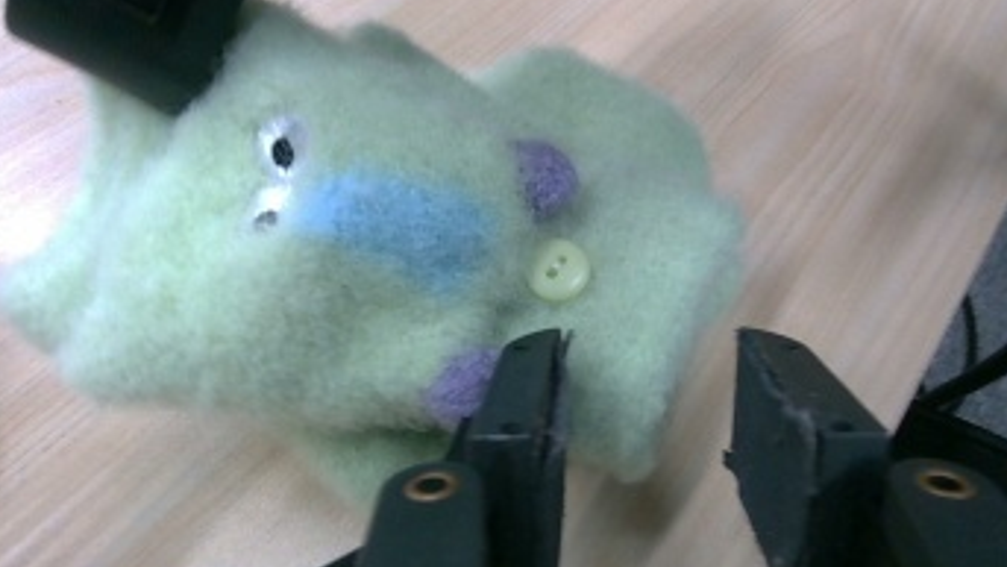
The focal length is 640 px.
Q: How wide is the yellow button at (562, 271) from the gripper's point of view? A rough figure will do. Spell it out.
A: twelve millimetres
Q: Give me the direct distance from the yellow button at (562, 271) to the toy at (383, 210). A rough figure will do. Spell it out.
A: thirty-five millimetres
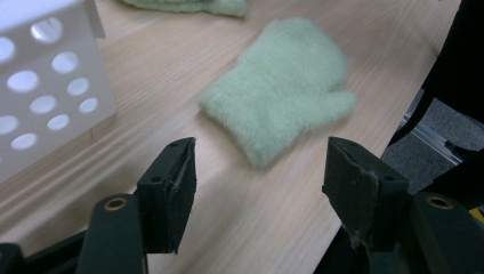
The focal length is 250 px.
Q: How wide is the plain pale-green fleece mitten at (277, 97) from the gripper's point of view? A rough figure will do. Spell it out.
A: sixty-seven millimetres
Q: Give me the direct distance from the plain pale-green fleece mitten at (277, 97) to the white perforated basket at (56, 96). A rough figure will do. Spell it out.
A: one hundred eleven millimetres
